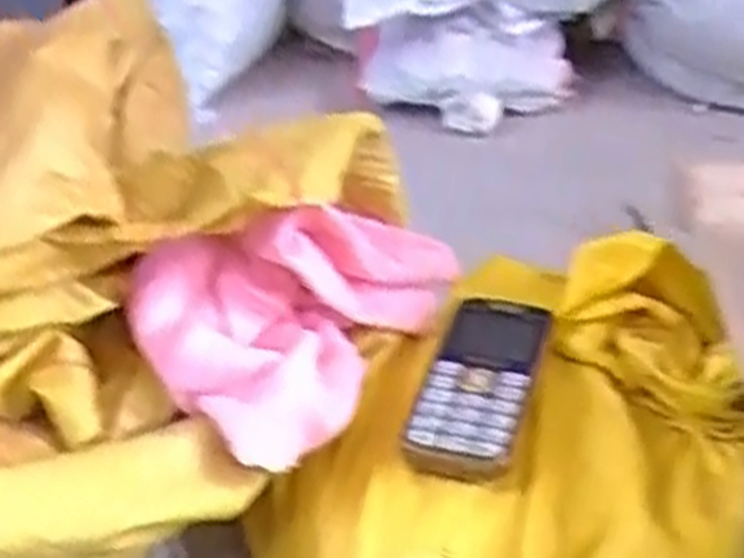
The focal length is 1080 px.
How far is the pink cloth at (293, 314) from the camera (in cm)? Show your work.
Endpoints: (422, 234), (243, 465)
True size ≈ 15.2 cm
Size in pixels = √((422 - 243)² + (465 - 234)²) = 292 px
Depth = focal length × true size / size in pixels = 1080 × 15.2 / 292 = 56.2 cm
